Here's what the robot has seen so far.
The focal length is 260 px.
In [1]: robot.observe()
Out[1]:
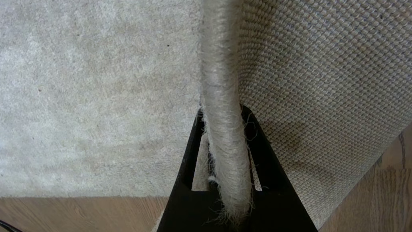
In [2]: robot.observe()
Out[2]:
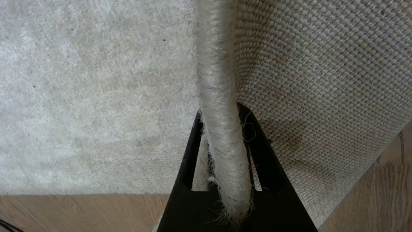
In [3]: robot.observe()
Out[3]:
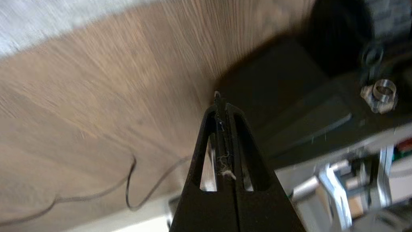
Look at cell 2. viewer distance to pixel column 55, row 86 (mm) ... 305
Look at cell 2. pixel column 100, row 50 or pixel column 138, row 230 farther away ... pixel column 138, row 230
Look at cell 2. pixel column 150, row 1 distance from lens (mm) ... 227
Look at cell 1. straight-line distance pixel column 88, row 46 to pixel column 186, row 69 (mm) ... 103
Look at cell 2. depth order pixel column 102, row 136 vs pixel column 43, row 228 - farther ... pixel column 43, row 228
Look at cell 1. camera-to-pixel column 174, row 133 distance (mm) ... 317
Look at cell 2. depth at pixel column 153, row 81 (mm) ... 276
